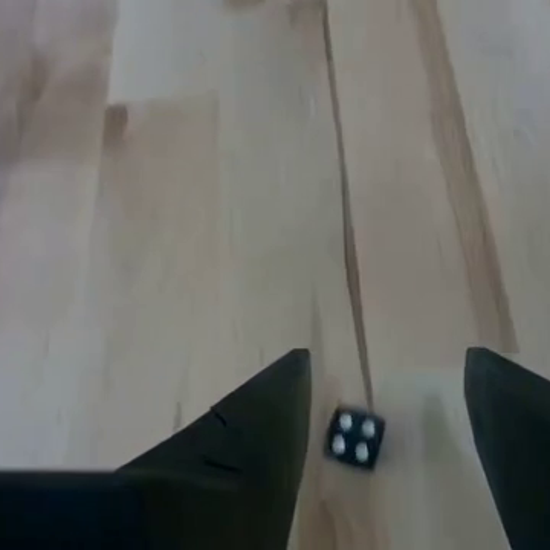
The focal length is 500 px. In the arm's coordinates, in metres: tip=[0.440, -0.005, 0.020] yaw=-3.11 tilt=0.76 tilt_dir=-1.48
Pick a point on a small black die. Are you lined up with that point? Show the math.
Small black die: at (358, 428)
Where the gripper would land if it went straight down: (389, 393)
Offset right in the picture ≈ -0.008 m
Offset up in the picture ≈ -0.010 m
Picture right, in the arm's axes = (cos(yaw), sin(yaw)) = (cos(-3.11), sin(-3.11)) = (-1.000, -0.032)
Picture up, in the arm's axes = (-sin(yaw), cos(yaw)) = (0.032, -1.000)
Move = offset right · picture right + offset up · picture up = -0.008 · (-1.000, -0.032) + (-0.010) · (0.032, -1.000) = (0.008, 0.010) m
Target = tip + move = (0.440, -0.005) + (0.008, 0.010) = (0.448, 0.005) m
Distance to move = √(0.008² + 0.010²) = 0.013 m
Lined up (within 0.02 m)? 0.013 < 0.02, so yes
